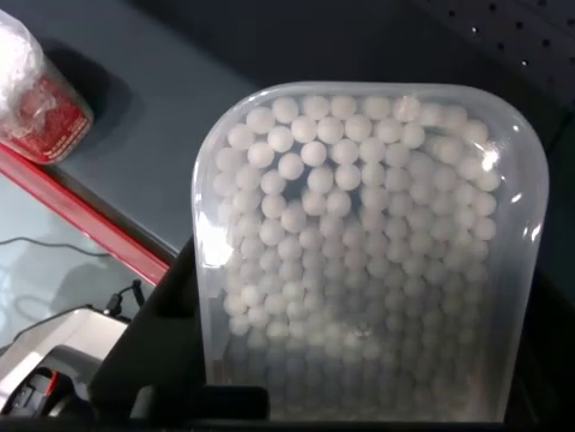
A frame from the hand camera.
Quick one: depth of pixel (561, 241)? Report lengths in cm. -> 28.6 cm
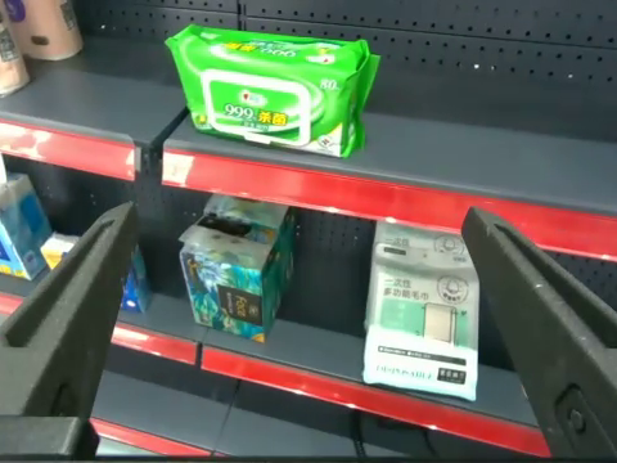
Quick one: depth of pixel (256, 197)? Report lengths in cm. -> 43.7 cm
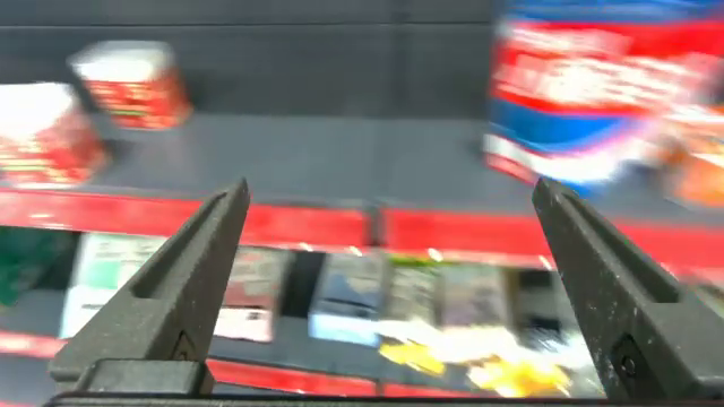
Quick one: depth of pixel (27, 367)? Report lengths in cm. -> 101.8 cm
